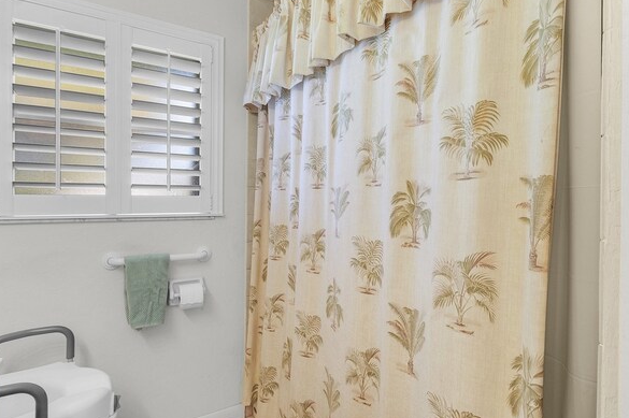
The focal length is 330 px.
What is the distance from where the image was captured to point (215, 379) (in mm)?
1873

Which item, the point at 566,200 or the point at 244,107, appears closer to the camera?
the point at 566,200

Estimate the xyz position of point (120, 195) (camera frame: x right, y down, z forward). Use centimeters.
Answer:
(-96, -7, 157)

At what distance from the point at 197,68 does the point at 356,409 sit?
1.80 metres

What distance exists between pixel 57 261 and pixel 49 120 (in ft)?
2.09

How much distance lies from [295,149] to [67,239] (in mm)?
1144

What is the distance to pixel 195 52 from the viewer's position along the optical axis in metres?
1.75

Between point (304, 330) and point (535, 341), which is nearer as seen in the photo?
point (535, 341)

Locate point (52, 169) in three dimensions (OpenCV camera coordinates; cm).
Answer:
(-117, -18, 141)

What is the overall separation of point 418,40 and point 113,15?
1443 millimetres

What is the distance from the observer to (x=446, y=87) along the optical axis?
938 mm

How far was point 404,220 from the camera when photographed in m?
1.05

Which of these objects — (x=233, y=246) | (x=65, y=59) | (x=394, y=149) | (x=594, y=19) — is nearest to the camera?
(x=594, y=19)

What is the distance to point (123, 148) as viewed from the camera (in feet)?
5.14

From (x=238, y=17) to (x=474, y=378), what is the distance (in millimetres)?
2060

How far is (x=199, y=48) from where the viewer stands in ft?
5.79

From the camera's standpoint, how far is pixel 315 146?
1.45 meters

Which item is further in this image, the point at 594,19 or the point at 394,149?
the point at 394,149

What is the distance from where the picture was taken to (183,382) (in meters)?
1.77

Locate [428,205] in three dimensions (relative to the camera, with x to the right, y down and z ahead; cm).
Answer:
(34, -1, 98)

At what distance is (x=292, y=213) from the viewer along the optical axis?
158 centimetres

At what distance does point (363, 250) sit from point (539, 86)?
0.69m

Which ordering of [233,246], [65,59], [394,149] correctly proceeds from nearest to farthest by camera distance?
[394,149], [65,59], [233,246]
